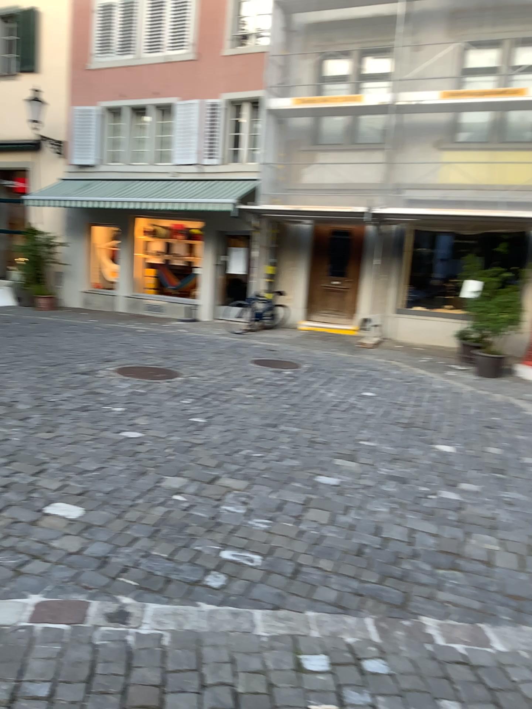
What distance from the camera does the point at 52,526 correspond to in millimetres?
2871

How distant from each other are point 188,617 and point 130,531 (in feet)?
2.46

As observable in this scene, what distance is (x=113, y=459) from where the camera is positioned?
3844 mm

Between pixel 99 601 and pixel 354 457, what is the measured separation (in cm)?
250

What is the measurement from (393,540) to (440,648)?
0.86 m

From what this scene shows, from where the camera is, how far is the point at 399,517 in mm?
3357

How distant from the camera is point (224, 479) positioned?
12.2 feet

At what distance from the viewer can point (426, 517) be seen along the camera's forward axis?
3.40 metres

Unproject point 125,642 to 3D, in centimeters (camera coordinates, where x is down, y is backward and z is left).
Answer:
(103, -205, 49)

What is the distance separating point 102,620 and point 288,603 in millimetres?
737

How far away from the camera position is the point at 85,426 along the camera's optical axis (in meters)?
4.49

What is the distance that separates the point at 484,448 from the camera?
16.2ft

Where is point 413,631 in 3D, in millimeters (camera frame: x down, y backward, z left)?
(1121, -2311, -582)

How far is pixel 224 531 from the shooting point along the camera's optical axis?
2992 mm

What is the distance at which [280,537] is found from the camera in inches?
118

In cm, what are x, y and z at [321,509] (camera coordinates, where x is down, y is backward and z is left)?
(94, -338, -32)
